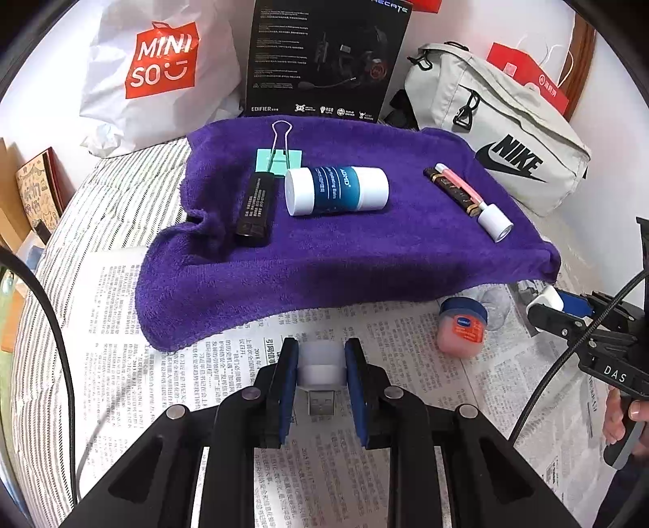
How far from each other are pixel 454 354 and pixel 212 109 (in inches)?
14.64

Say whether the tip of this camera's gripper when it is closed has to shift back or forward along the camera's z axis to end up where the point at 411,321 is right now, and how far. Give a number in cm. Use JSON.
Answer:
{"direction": "forward", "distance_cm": 2.7}

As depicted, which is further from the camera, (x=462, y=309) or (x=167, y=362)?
(x=462, y=309)

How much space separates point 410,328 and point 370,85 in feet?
1.147

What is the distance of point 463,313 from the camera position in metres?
0.141

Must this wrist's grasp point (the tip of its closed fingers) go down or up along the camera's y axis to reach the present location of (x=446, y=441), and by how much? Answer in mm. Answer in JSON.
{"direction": "down", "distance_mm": 18}

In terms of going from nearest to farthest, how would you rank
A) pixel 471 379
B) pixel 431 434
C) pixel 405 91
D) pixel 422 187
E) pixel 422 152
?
pixel 431 434 → pixel 471 379 → pixel 422 187 → pixel 422 152 → pixel 405 91

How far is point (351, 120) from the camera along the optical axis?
247 millimetres

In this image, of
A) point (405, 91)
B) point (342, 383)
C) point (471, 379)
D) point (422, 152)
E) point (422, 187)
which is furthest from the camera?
point (405, 91)

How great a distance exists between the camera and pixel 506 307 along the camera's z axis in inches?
7.04

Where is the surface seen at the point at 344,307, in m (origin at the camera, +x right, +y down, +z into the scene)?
(0.014, 0.016, 0.156)

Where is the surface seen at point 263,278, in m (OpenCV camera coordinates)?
(-0.028, -0.002, 0.119)

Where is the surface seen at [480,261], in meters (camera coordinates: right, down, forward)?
(0.113, -0.015, 0.151)

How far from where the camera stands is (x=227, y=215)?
0.169m

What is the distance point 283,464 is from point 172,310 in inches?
3.77

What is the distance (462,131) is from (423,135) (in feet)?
0.249

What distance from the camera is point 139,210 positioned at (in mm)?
177

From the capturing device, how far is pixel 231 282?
115 mm

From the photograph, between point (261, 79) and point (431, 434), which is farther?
point (261, 79)

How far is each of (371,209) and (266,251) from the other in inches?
3.55

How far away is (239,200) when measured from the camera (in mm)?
188

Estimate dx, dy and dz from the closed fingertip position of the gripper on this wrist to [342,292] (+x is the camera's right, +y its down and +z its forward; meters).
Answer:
(0.012, -0.029, 0.011)

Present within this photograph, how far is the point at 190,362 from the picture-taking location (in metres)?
0.121

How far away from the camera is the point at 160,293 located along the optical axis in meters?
0.106

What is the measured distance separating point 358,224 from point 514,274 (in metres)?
0.157

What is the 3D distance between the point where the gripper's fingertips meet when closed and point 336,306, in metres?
0.031

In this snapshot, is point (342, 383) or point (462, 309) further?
point (462, 309)
